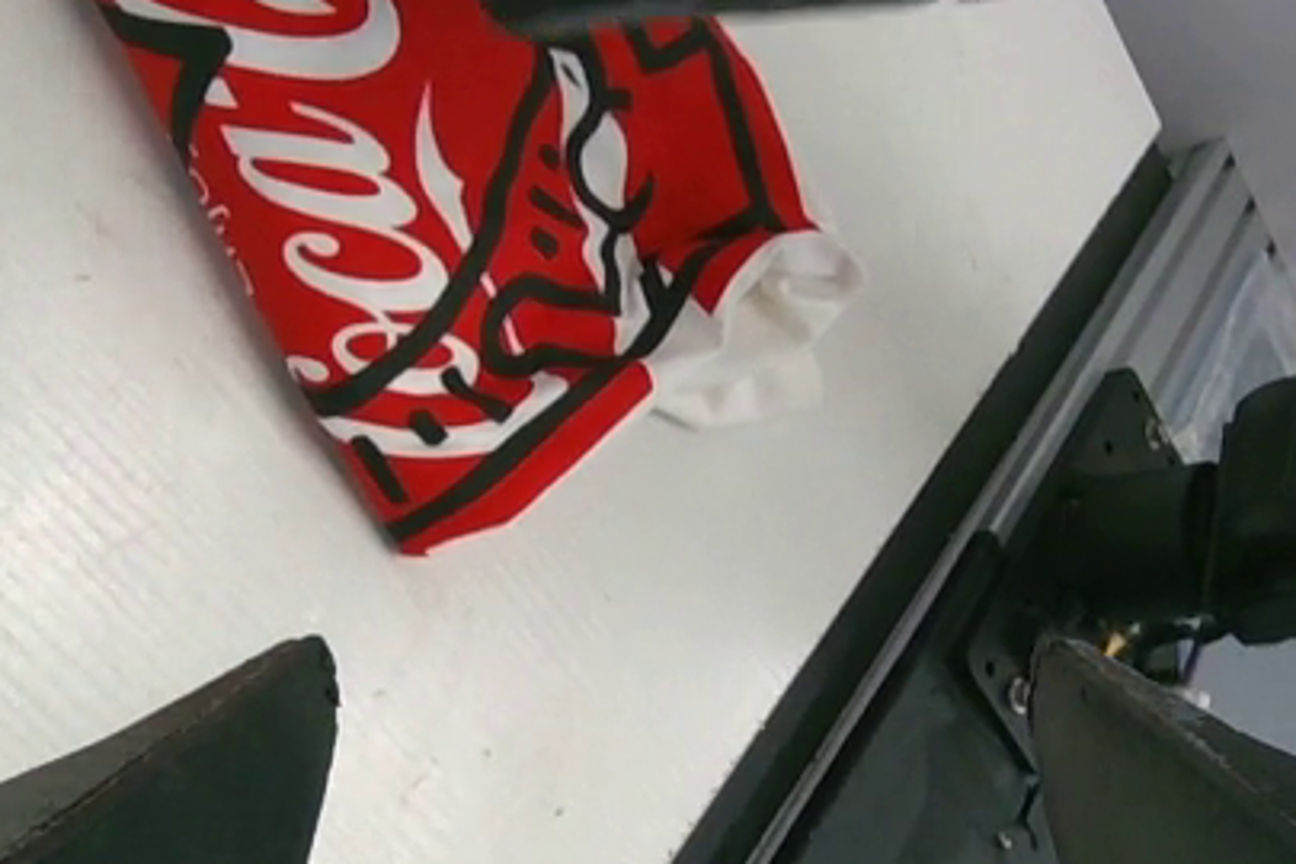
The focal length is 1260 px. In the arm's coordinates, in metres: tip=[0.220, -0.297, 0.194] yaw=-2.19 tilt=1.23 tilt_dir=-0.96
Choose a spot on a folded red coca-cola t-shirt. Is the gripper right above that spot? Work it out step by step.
Folded red coca-cola t-shirt: at (462, 216)
Spot straight below the gripper: (149, 722)
Offset right in the image ≈ 0.053 m
Offset up in the image ≈ 0.125 m
Image right, in the arm's axes = (cos(yaw), sin(yaw)) = (cos(-2.19), sin(-2.19)) = (-0.580, -0.814)
Image up, in the arm's axes = (-sin(yaw), cos(yaw)) = (0.814, -0.580)
Move = offset right × image right + offset up × image up = 0.053 × (-0.580, -0.814) + 0.125 × (0.814, -0.580) = (0.071, -0.116) m
Target = tip + move = (0.220, -0.297) + (0.071, -0.116) = (0.291, -0.413) m
Length of the move = √(0.071² + (-0.116)²) = 0.136 m
Lined up (within 0.02 m)? 0.136 ≥ 0.02, so no
